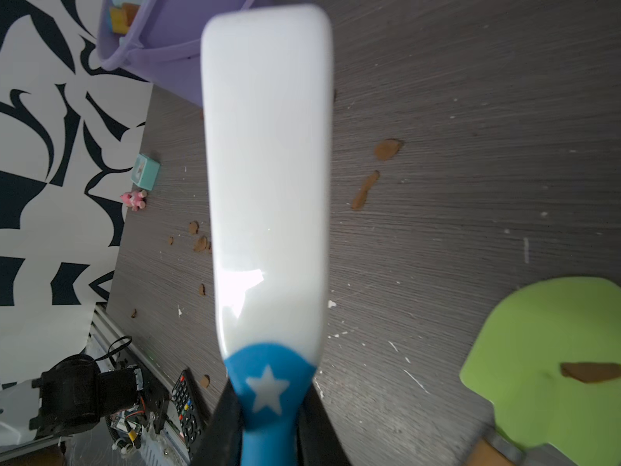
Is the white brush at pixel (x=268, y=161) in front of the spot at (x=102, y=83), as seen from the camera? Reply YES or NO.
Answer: YES
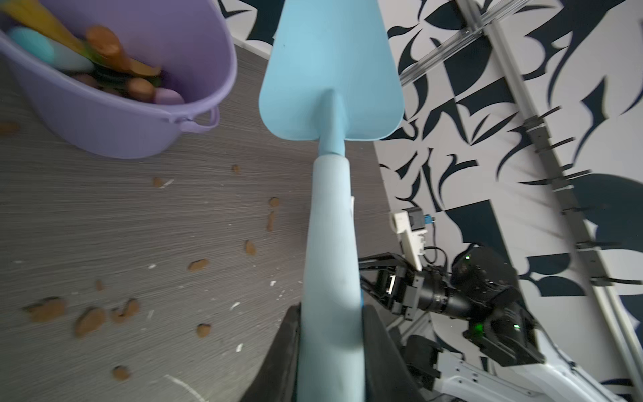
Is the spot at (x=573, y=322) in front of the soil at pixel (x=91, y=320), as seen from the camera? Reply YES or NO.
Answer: NO
